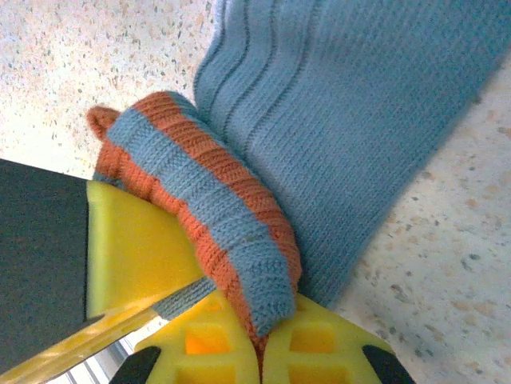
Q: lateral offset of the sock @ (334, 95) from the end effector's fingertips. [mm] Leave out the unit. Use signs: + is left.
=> -22
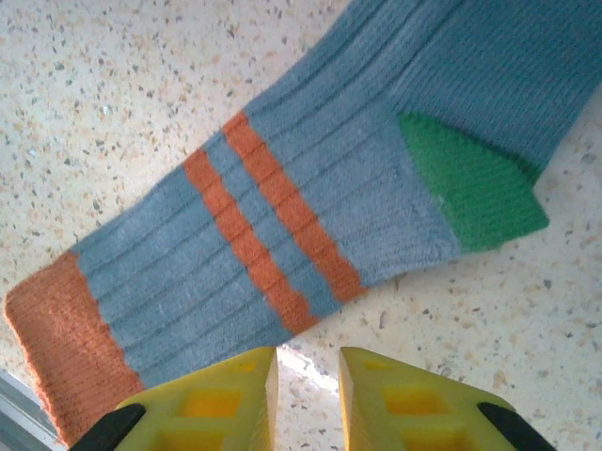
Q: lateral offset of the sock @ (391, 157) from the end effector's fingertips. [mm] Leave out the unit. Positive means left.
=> -26
